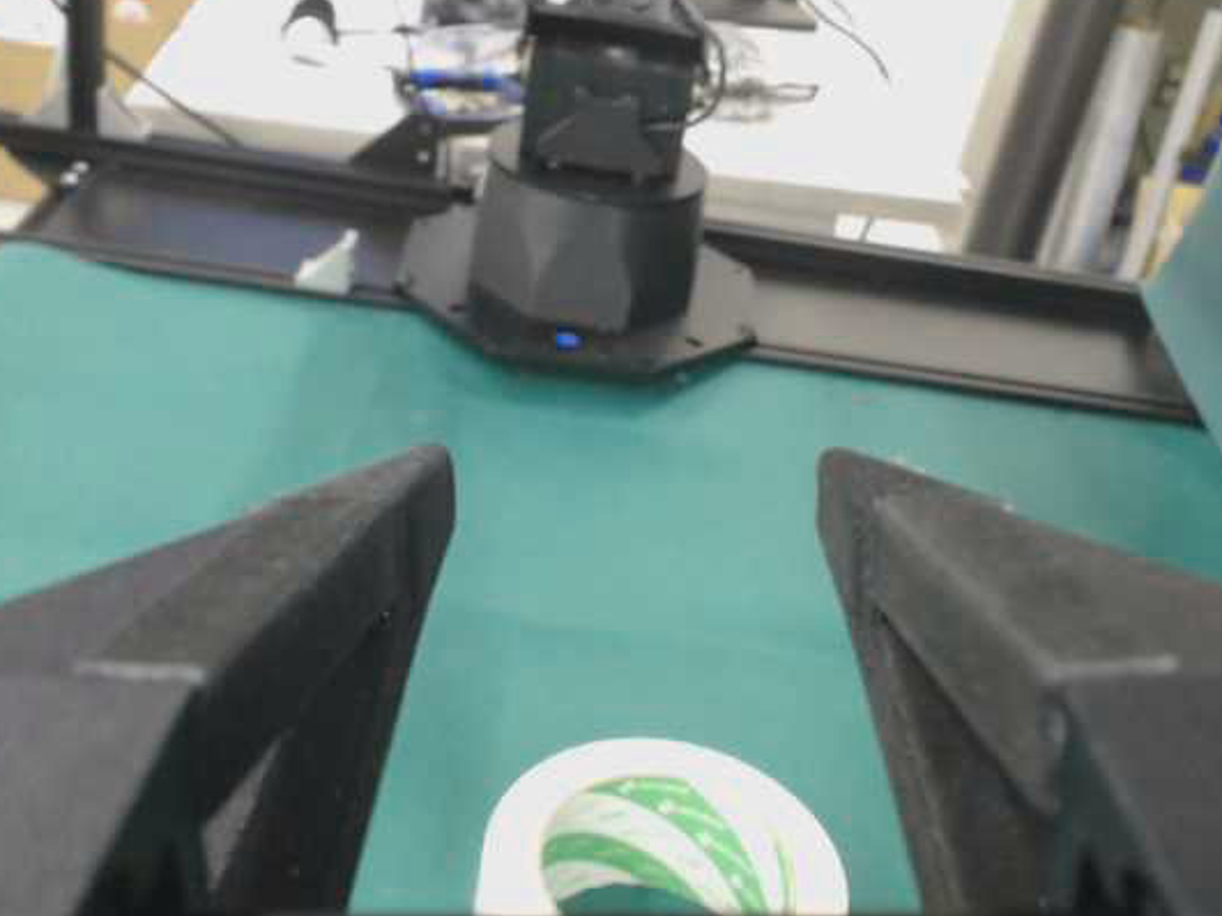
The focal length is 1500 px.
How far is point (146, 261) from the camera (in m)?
0.79
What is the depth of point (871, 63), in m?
1.52
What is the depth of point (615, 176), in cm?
77.2
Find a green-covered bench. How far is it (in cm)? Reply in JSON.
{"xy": [624, 525], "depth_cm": 65.5}
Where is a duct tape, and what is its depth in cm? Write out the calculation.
Pixel: (661, 834)
Edges: (486, 828), (825, 828)
Size in pixels = 825 − 486 = 339 px
True size ≈ 9.8 cm
Depth = focal length × true size / size in pixels = 1500 × 9.8 / 339 = 43.4 cm
